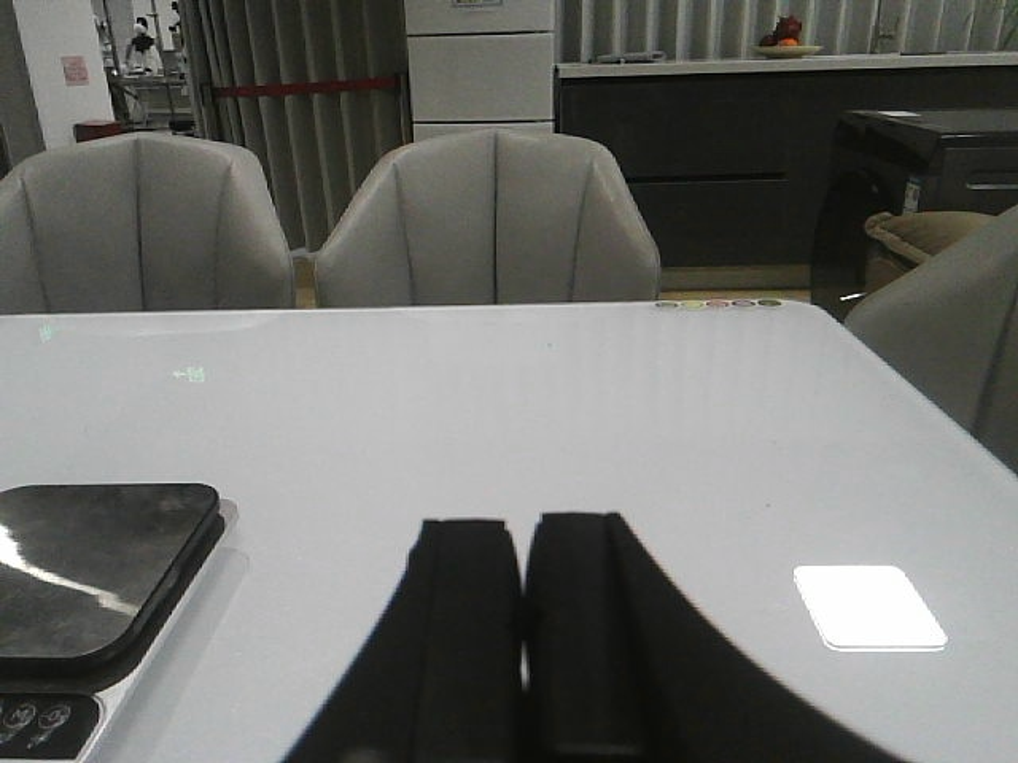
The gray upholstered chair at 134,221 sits 1171 mm from the camera.
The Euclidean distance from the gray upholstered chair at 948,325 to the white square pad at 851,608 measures 444 mm.
